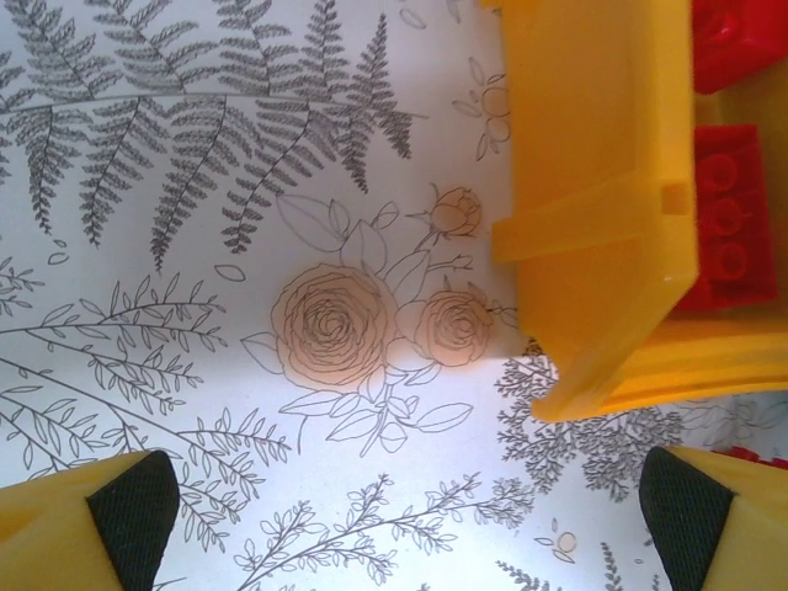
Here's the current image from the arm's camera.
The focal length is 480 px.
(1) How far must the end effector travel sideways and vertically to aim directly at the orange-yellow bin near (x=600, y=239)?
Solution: 1.8 inches to the right; 1.4 inches up
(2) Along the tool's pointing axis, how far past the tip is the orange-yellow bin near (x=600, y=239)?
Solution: 1.4 inches
